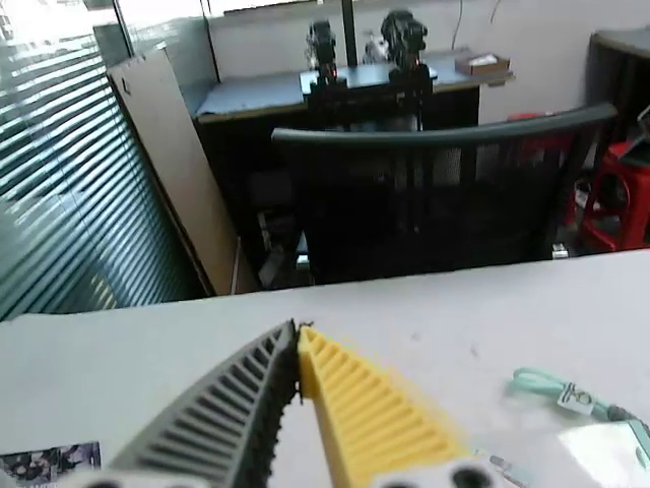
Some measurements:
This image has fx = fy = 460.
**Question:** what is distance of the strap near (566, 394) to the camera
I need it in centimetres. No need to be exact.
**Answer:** 45 cm

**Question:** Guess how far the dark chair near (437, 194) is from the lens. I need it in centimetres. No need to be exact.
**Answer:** 71 cm

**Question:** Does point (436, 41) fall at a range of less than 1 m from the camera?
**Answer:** no

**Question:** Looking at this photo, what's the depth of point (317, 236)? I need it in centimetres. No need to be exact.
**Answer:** 81 cm

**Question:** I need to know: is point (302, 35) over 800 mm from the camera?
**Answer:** yes

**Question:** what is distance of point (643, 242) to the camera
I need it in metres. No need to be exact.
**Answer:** 1.69 m

